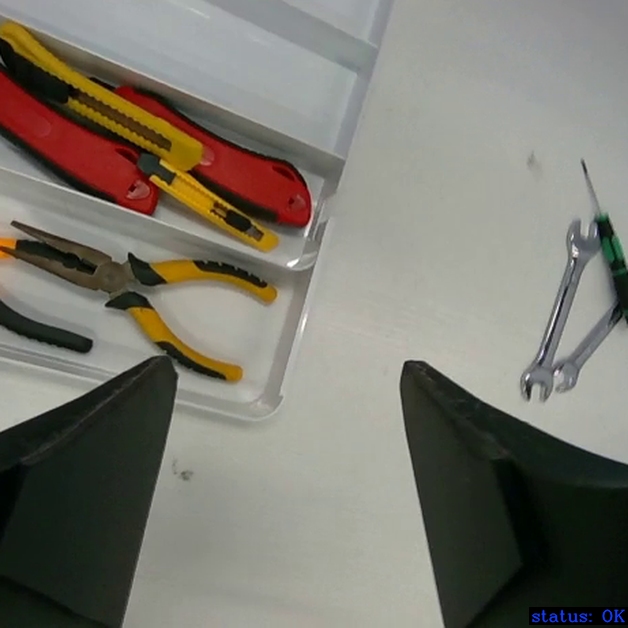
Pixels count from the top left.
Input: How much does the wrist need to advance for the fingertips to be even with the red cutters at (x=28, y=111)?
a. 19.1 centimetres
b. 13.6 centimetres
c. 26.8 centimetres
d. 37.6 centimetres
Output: a. 19.1 centimetres
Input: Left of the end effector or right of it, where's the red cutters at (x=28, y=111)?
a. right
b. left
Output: b. left
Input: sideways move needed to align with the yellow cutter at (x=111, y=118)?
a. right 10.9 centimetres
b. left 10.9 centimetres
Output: b. left 10.9 centimetres
